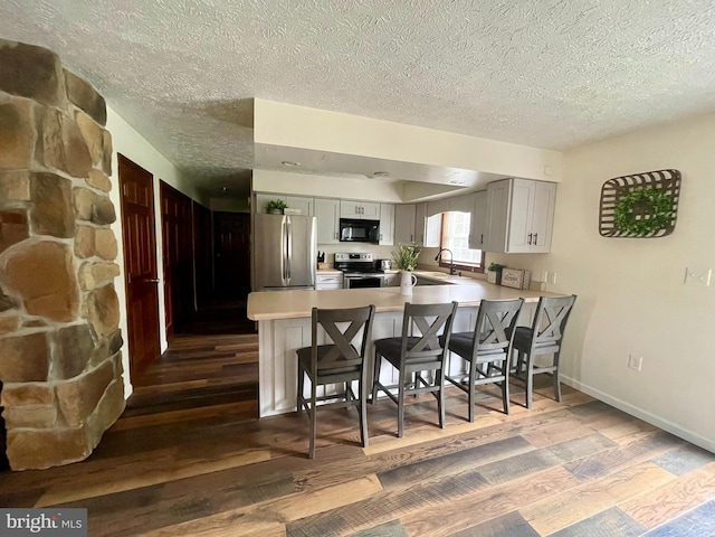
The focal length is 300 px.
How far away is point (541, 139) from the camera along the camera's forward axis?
9.07 ft

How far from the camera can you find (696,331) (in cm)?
217

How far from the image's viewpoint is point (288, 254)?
415 cm

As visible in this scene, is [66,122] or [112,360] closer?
[66,122]

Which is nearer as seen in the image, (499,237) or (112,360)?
(112,360)

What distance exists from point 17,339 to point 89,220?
76cm

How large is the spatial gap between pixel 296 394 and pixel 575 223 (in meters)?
3.14

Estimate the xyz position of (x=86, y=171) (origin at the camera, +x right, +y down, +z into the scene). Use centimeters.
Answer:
(-167, -60, 184)

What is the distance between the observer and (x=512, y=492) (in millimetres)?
1721

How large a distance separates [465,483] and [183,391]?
2420 mm

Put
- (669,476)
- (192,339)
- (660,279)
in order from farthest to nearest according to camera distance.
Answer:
1. (192,339)
2. (660,279)
3. (669,476)

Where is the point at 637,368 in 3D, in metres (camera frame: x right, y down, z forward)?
(2.36, 0.84, 2.51)

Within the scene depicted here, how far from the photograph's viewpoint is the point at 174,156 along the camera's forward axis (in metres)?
3.61

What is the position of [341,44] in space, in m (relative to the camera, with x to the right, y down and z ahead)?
(-0.08, -1.11, 1.47)

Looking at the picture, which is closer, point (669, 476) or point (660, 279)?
point (669, 476)

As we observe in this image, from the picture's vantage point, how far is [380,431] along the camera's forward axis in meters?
2.24

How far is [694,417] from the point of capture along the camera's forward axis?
7.13 feet

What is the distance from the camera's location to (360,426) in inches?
83.4

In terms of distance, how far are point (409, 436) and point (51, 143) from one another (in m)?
2.87

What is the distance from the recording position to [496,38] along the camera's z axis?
1.40 meters

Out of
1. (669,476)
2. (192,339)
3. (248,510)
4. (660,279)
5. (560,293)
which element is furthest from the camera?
(192,339)

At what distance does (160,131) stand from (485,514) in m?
3.78

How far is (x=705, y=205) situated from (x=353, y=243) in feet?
13.1
